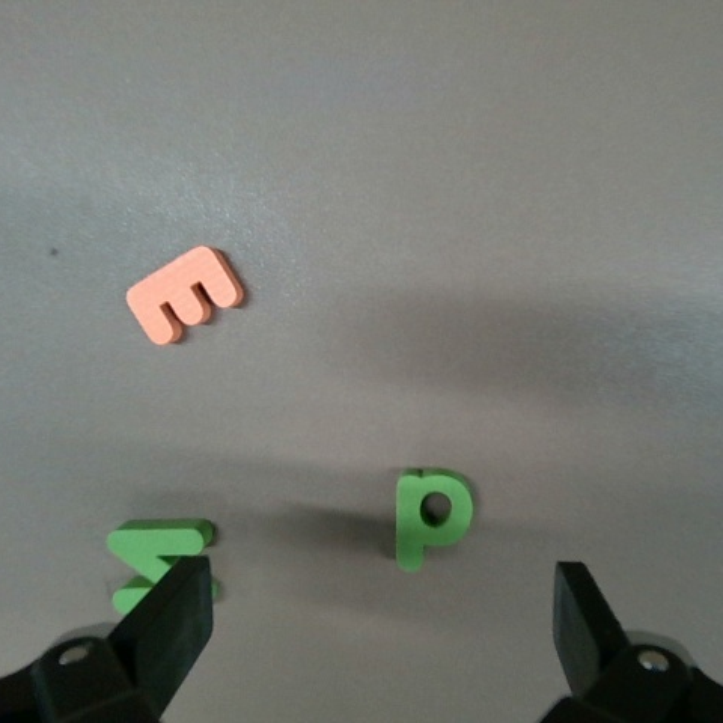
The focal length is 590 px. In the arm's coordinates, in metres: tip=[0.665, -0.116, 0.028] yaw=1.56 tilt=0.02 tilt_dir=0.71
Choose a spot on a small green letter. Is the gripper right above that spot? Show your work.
Small green letter: pixel (417, 530)
Spot straight below the gripper: (389, 540)
Error right in the picture ≈ 0.010 m
Error up in the picture ≈ 0.006 m
Picture right, in the arm's axes = (cos(yaw), sin(yaw)) = (cos(1.56), sin(1.56)) = (0.011, 1.000)
Picture up, in the arm's axes = (-sin(yaw), cos(yaw)) = (-1.000, 0.011)
Move = error right * picture right + error up * picture up = 0.010 * (0.011, 1.000) + 0.006 * (-1.000, 0.011) = (-0.006, 0.010) m
Goal = tip + move = (0.665, -0.116) + (-0.006, 0.010) = (0.659, -0.106) m
Distance to move = sqrt((-0.006)^2 + 0.010^2) = 0.012 m
Lined up (within 0.02 m)? 0.012 < 0.02, so yes
